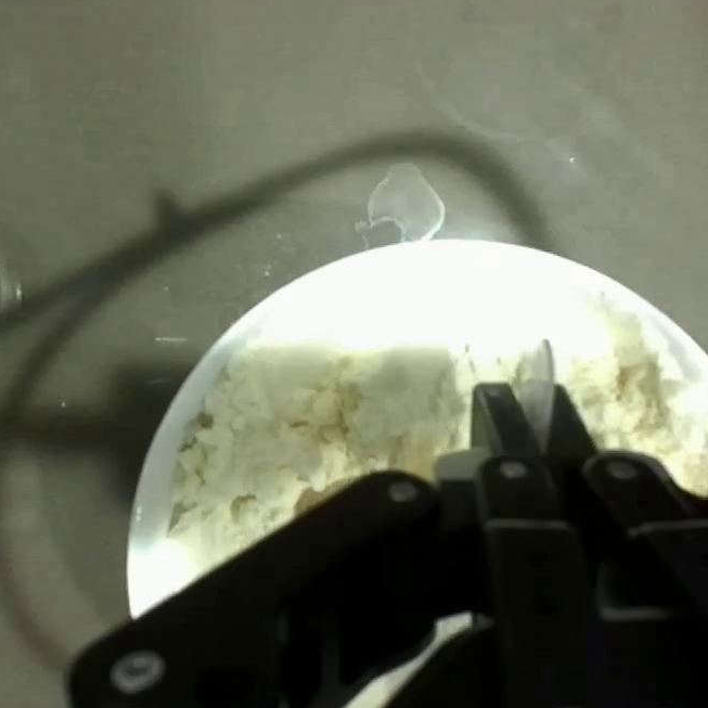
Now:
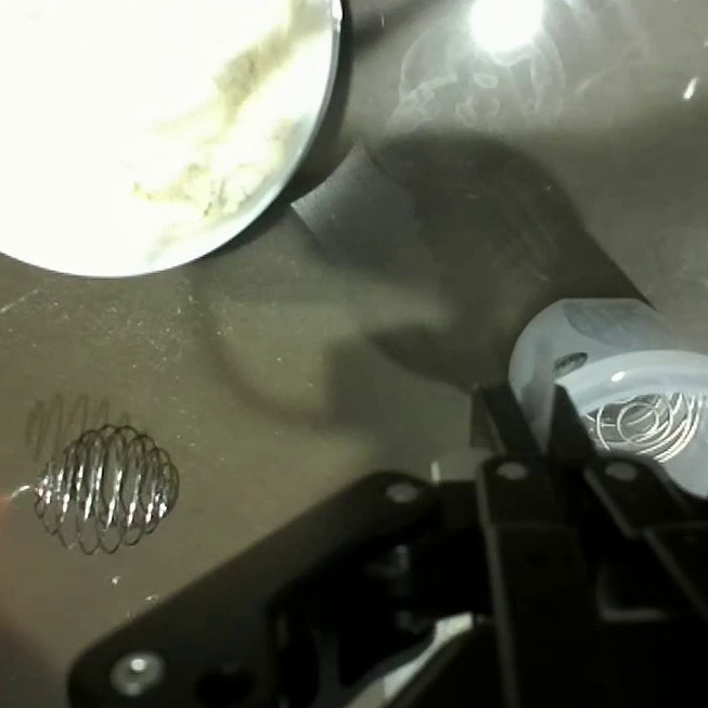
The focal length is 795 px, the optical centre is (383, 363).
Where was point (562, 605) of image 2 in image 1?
on the gripper
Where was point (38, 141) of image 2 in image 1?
out of view
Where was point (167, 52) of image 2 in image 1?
hidden
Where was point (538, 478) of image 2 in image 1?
on the gripper
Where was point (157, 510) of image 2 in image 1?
out of view
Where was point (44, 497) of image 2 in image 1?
out of view
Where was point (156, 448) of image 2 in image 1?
out of view
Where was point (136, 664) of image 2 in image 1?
on the gripper
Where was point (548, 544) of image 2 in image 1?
on the gripper
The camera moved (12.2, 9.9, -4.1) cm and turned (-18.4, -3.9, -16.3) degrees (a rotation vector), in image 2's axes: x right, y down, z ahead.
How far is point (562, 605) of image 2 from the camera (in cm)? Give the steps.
Same point in image 1: it moves with the camera, so can't triangulate
Depth by eye ≈ 8.9 cm
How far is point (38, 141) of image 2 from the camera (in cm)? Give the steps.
Same point in image 1: out of view, so can't triangulate
Depth by eye ≈ 27.2 cm
